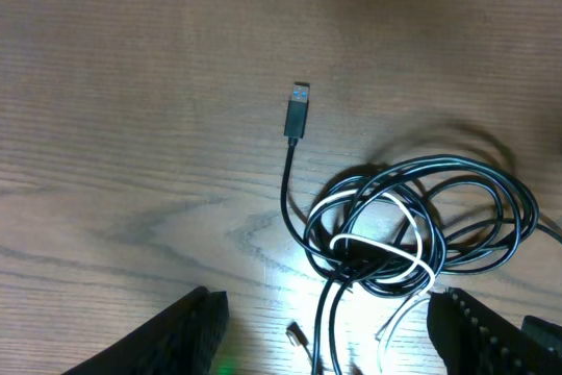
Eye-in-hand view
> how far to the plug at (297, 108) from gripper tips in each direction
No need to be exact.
Left 0.02 m; up 0.01 m; forward 0.19 m.
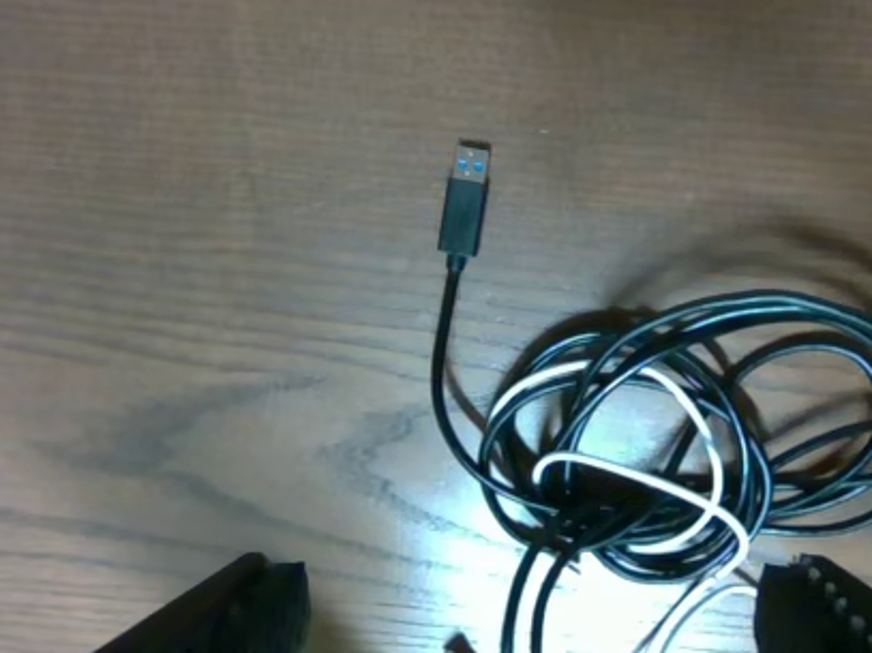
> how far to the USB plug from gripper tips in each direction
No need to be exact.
Left 0.03 m; up 0.01 m; forward 0.19 m.
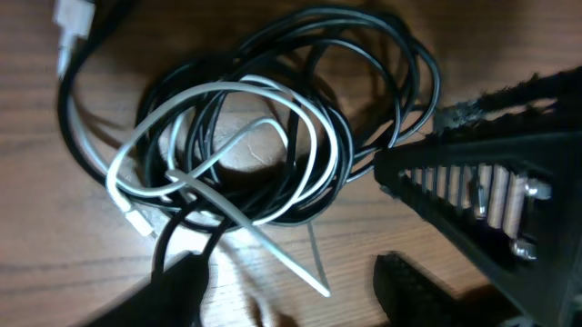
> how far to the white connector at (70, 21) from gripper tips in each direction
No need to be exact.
Left 0.09 m; up 0.07 m; forward 0.06 m.
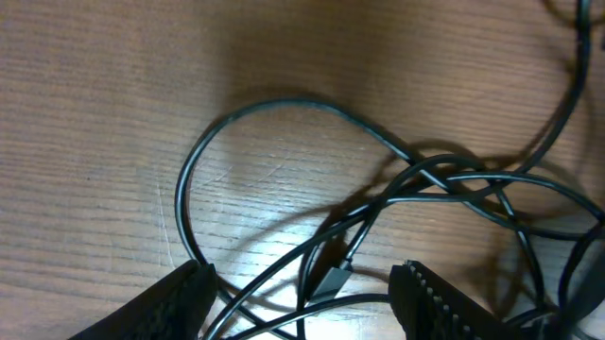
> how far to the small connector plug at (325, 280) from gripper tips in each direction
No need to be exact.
Right 0.01 m; down 0.05 m; forward 0.05 m.
